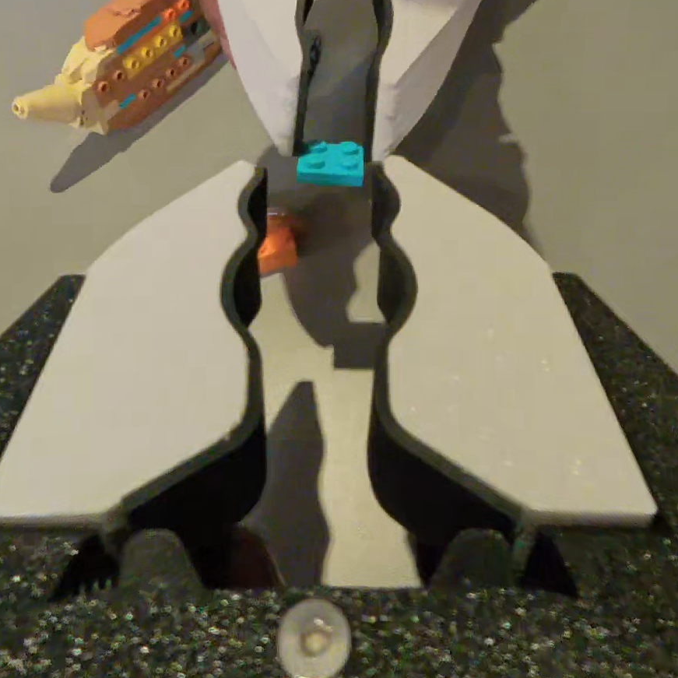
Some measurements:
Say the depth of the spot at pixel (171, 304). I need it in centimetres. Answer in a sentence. The spot at pixel (171, 304) appears at a camera distance of 9cm.
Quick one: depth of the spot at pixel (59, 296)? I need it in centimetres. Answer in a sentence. Relative to the camera, the spot at pixel (59, 296) sits at a depth of 9cm.
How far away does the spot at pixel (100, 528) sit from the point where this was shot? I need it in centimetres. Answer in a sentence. The spot at pixel (100, 528) lies at roughly 7cm from the camera.
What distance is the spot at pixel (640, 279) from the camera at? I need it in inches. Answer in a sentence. In this image, the depth of the spot at pixel (640, 279) is roughly 8in.
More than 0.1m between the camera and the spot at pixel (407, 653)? No
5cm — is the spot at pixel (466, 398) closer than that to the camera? No
